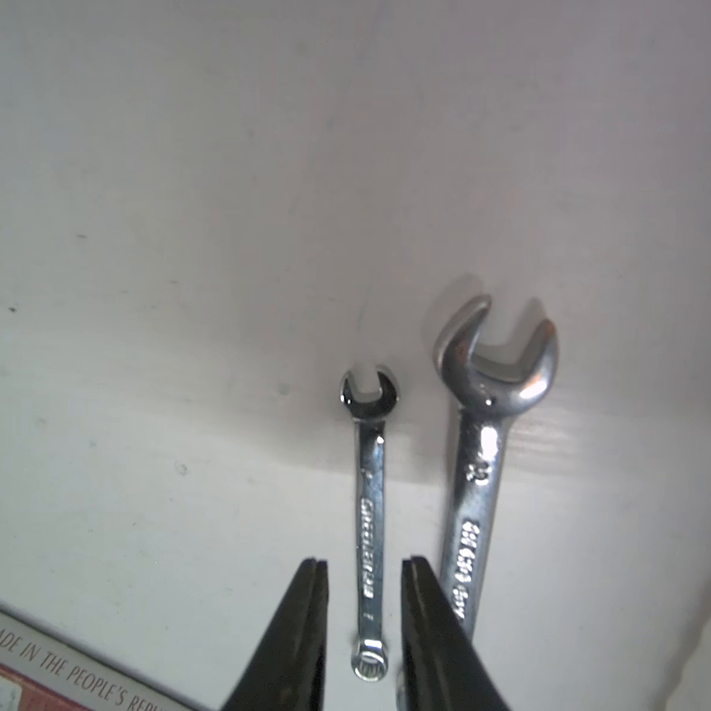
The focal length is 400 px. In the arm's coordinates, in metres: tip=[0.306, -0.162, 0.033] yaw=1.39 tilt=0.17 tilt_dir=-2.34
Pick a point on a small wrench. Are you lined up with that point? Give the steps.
Small wrench: pixel (371, 510)
Going straight down, the gripper lands at: (379, 505)
Offset right in the image ≈ -0.003 m
Offset up in the image ≈ -0.003 m
Image right, in the arm's axes = (cos(yaw), sin(yaw)) = (cos(1.39), sin(1.39)) = (0.180, 0.984)
Image up, in the arm's axes = (-sin(yaw), cos(yaw)) = (-0.984, 0.180)
Move = offset right * image right + offset up * image up = -0.003 * (0.180, 0.984) + (-0.003) * (-0.984, 0.180) = (0.002, -0.003) m
Target = tip + move = (0.306, -0.162) + (0.002, -0.003) = (0.308, -0.165) m
Length of the move = sqrt(0.002^2 + (-0.003)^2) = 0.004 m
Lined up (within 0.02 m)? 0.004 < 0.02, so yes
